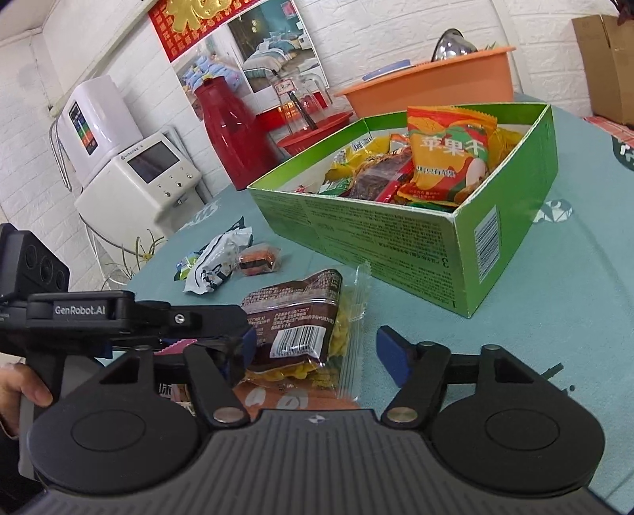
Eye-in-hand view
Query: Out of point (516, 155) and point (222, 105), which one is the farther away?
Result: point (222, 105)
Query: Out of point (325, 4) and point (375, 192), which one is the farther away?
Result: point (325, 4)
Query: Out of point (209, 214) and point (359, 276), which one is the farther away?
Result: point (209, 214)
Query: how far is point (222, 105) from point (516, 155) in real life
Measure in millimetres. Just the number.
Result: 648
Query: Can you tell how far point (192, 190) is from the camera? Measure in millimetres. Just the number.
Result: 857
